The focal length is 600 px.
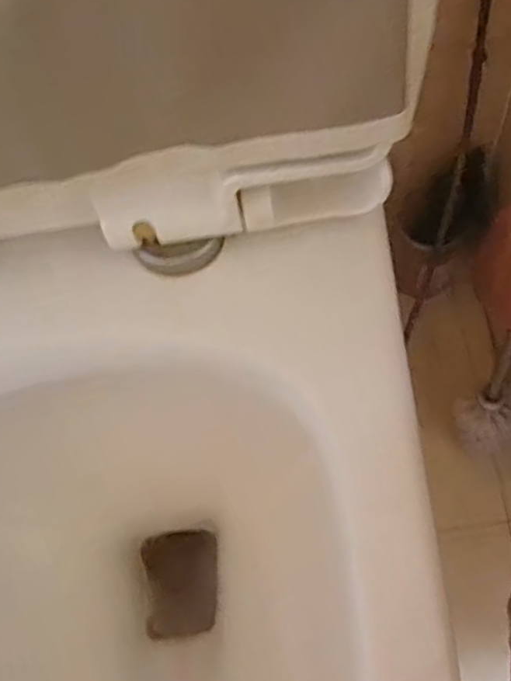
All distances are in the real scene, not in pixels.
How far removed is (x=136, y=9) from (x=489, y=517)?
0.570 meters

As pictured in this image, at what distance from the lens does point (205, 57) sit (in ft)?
0.773

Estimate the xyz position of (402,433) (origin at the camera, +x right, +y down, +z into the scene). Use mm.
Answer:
(71, 45, 272)

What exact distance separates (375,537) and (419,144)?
1.583ft

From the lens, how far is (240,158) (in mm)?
274

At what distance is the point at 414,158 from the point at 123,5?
0.474 m

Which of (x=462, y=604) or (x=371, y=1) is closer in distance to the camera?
(x=371, y=1)

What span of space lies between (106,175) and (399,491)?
0.606 ft

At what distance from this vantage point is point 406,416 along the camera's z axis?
277mm

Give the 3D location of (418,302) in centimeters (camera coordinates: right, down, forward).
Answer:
(19.0, -3.9, 67.5)

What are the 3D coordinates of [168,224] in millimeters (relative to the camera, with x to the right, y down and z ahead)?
(-37, -51, 303)

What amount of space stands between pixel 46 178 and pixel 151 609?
331 mm

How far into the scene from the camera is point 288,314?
309 millimetres

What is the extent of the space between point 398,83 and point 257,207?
85 millimetres

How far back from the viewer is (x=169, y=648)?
0.437 meters

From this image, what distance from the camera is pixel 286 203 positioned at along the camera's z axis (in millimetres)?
299

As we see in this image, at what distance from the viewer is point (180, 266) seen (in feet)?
1.074

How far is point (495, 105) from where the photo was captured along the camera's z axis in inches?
23.64

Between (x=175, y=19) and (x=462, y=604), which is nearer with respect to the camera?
(x=175, y=19)

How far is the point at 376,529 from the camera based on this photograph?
0.830ft
